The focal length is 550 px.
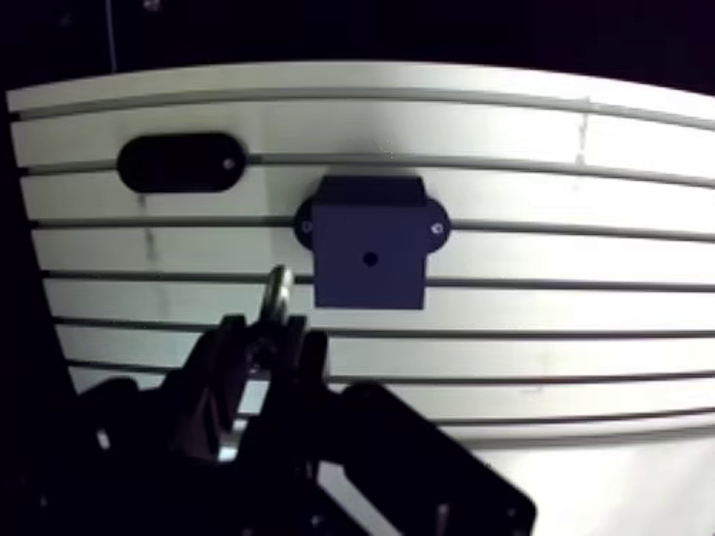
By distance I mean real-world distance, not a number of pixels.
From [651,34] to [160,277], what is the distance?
1.475 feet

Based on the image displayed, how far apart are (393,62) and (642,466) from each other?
488mm

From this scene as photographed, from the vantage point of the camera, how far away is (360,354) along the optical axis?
47.4 centimetres

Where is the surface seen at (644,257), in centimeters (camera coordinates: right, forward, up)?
(24.5, 42.2, 1.0)

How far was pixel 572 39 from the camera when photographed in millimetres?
354

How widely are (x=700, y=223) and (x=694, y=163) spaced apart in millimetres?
56

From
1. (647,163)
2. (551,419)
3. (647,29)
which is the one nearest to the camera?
(647,29)

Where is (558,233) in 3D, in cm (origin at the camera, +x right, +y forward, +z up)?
(16.2, 42.0, 2.9)

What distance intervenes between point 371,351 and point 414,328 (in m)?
0.043

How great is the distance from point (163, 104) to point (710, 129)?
1.443 feet

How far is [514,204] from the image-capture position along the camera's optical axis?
409 millimetres

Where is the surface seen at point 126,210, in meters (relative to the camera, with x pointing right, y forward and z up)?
(-0.191, 0.423, 0.049)

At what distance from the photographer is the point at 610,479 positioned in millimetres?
523

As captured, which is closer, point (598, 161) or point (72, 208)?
point (598, 161)

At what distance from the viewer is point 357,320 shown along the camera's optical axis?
459 millimetres

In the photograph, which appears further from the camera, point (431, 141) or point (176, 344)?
point (176, 344)

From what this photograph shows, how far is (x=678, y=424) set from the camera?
50.2 centimetres

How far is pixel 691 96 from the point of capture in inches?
14.21

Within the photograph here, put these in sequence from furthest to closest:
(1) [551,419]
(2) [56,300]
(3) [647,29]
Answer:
(1) [551,419] > (2) [56,300] > (3) [647,29]

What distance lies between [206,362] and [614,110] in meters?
0.367

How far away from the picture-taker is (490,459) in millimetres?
517

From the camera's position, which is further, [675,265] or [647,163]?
[675,265]

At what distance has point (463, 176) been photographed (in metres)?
0.402
